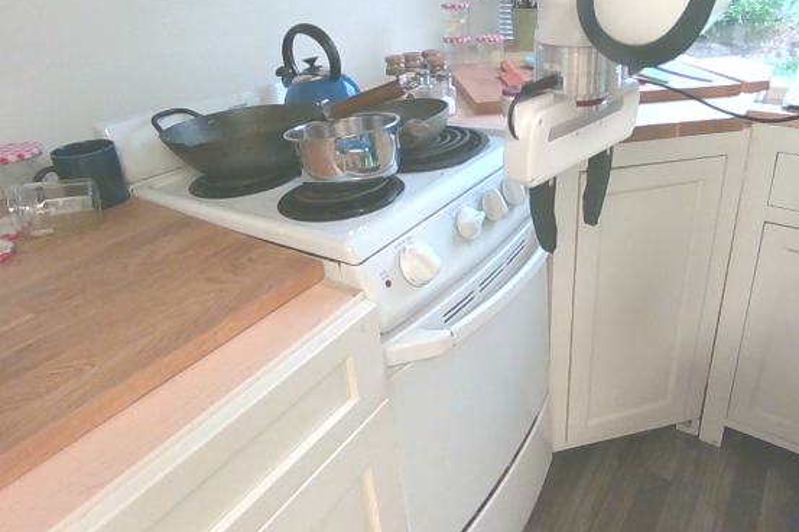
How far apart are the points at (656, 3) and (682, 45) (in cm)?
3.8
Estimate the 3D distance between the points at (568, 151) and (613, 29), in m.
0.186
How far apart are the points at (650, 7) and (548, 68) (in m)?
0.161
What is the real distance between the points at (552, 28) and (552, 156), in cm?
12.9
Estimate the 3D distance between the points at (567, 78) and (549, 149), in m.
0.073
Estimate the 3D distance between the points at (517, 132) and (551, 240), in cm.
15.0
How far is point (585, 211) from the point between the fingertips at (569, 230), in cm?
4.1
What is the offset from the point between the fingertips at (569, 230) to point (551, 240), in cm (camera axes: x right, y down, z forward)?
-2.9, 0.8, -4.2
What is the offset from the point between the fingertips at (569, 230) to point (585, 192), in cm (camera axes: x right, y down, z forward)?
2.2, -4.5, 1.4
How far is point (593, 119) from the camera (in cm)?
62.7
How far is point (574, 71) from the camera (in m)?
0.562
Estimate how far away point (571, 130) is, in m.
0.605
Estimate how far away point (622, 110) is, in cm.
66.1
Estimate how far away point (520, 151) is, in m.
0.566
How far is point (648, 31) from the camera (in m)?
0.429
